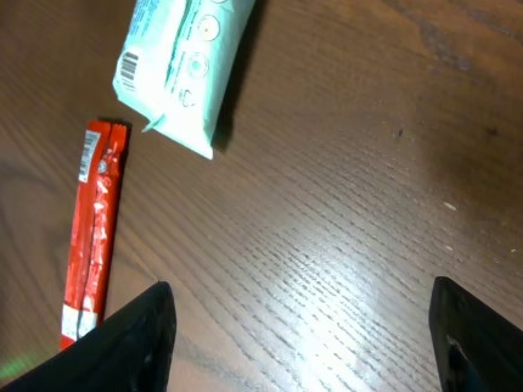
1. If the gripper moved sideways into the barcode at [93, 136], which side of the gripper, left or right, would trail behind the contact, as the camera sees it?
right
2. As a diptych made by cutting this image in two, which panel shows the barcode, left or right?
left
